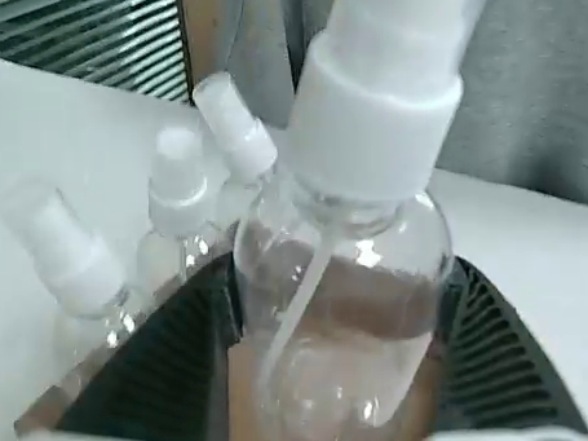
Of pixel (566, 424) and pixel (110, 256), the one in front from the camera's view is pixel (566, 424).
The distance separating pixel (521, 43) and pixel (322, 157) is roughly 13.7 inches.
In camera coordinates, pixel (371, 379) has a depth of 5.2 inches.
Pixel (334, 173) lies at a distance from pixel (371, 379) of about 2.2 inches.
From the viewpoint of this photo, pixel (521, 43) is 15.3 inches away.
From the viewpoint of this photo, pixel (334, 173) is 3.8 inches away.
